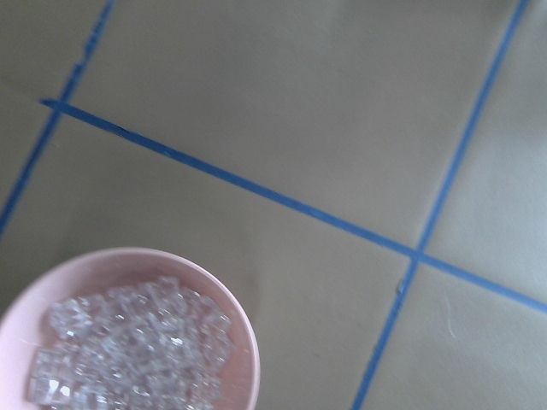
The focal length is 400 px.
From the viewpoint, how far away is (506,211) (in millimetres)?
448

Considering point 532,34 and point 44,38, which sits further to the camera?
point 532,34

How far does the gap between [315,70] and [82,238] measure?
0.961 ft

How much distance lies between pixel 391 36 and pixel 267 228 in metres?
0.25

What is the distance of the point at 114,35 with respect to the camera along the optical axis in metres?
0.39

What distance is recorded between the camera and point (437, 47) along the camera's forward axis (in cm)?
43.9

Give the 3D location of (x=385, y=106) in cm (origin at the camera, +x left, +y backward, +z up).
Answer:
(-12.1, -43.0, 10.6)

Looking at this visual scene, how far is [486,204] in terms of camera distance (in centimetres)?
44.5

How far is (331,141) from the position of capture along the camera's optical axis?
0.42 meters

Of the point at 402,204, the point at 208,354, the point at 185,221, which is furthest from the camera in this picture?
the point at 402,204

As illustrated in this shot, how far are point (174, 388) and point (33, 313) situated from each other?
13.5 cm

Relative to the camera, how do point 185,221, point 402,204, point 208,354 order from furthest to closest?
point 402,204 > point 185,221 > point 208,354

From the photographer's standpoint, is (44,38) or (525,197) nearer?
(44,38)

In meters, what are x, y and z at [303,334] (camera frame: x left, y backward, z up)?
(-0.031, -0.416, -0.138)

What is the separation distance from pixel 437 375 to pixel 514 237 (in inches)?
7.06

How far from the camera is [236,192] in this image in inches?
16.06

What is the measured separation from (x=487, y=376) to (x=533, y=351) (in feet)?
0.21

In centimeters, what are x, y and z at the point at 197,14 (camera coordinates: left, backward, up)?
(7.9, -40.5, 19.4)

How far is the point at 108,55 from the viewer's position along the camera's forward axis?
1.288ft

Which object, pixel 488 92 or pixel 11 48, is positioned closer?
pixel 11 48

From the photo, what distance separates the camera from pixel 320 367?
1.371ft

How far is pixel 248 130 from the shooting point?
0.41 metres

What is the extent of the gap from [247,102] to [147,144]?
4.34 inches
